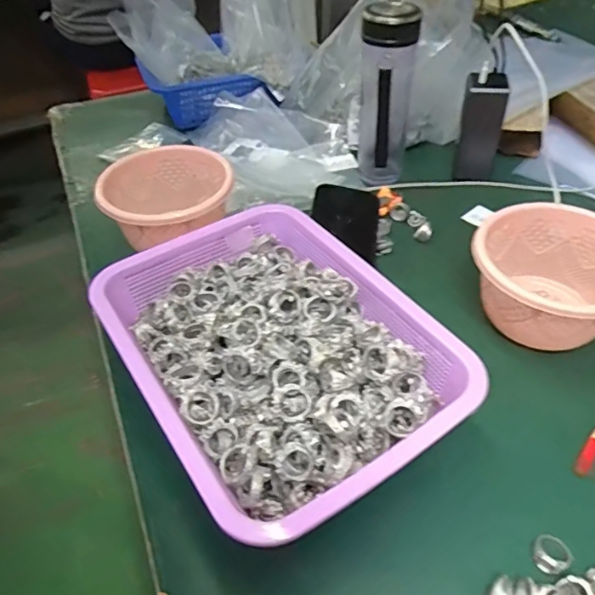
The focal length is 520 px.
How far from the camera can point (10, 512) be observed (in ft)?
3.752

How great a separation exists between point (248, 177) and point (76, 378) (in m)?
0.925

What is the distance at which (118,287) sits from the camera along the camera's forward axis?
0.488 m

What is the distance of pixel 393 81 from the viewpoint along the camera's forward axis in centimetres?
62.3

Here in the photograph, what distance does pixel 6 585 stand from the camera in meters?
1.069

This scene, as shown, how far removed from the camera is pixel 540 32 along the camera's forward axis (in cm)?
106.1

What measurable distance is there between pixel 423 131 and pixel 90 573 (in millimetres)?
1092

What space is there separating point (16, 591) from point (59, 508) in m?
0.168

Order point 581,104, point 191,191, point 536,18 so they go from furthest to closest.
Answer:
point 536,18, point 581,104, point 191,191

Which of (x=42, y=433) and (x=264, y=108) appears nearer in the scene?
(x=264, y=108)

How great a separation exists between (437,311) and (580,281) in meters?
0.146

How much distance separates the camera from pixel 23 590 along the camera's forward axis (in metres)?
1.072

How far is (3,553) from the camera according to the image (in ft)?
3.559

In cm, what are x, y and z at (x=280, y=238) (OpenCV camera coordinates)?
(-1.8, -6.2, 55.1)

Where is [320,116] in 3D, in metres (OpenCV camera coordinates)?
(0.035, -0.277, 0.801)

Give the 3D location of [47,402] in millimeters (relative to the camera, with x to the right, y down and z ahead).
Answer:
(-659, 276, 1376)

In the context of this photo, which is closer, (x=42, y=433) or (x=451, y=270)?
(x=451, y=270)

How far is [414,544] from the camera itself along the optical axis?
42.2 cm

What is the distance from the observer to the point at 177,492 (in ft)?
1.332

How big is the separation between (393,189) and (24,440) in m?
1.169

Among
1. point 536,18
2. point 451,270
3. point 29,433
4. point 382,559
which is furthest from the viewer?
point 29,433

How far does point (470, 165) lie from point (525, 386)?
1.125 feet
